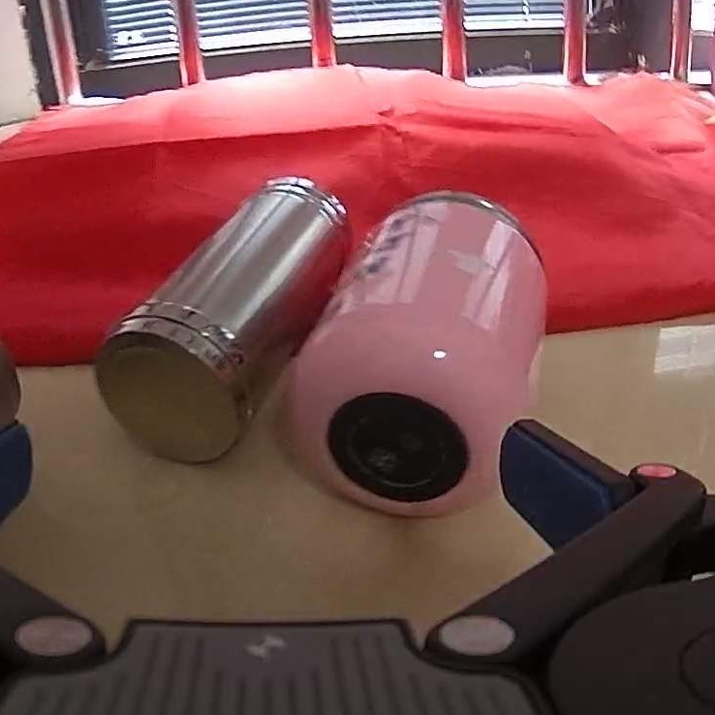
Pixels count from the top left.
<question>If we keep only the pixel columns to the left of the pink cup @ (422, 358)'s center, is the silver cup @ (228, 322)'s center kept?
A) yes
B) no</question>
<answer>A</answer>
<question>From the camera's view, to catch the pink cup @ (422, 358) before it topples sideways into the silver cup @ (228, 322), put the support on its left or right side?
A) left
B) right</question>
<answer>A</answer>
